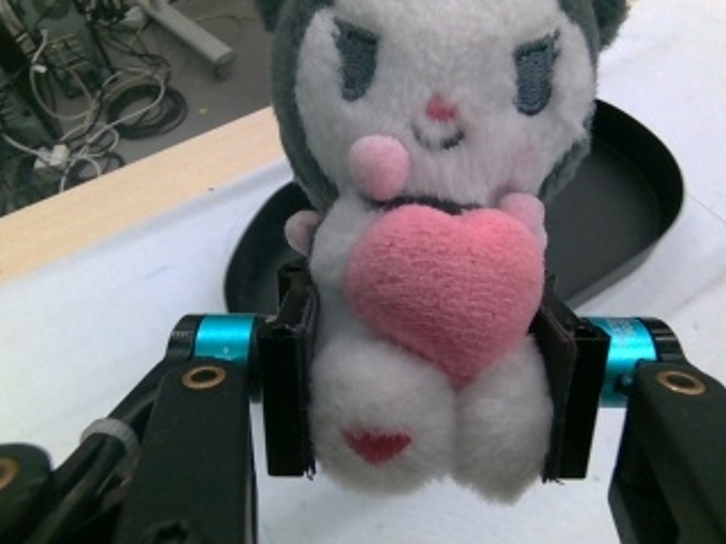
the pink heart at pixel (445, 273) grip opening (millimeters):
23
